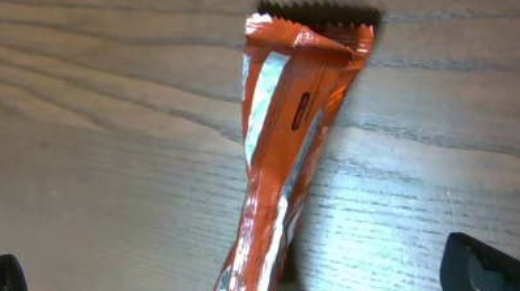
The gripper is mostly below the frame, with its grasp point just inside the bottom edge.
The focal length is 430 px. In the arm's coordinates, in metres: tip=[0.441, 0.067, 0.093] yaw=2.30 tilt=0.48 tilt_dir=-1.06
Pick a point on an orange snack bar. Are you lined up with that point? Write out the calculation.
Orange snack bar: pixel (303, 58)
Where the gripper would land: (312, 162)
Gap right in the image ≈ -0.008 m
Gap up in the image ≈ 0.037 m
Image right, in the arm's axes = (cos(yaw), sin(yaw)) = (cos(2.30), sin(2.30)) = (-0.666, 0.746)
Image up, in the arm's axes = (-sin(yaw), cos(yaw)) = (-0.746, -0.666)
Move = gap right · image right + gap up · image up = -0.008 · (-0.666, 0.746) + 0.037 · (-0.746, -0.666) = (-0.022, -0.031) m
Target = tip + move = (0.441, 0.067) + (-0.022, -0.031) = (0.419, 0.036) m
Length of the move = √((-0.022)² + (-0.031)²) = 0.038 m
Lined up (within 0.02 m)? 0.038 ≥ 0.02, so no
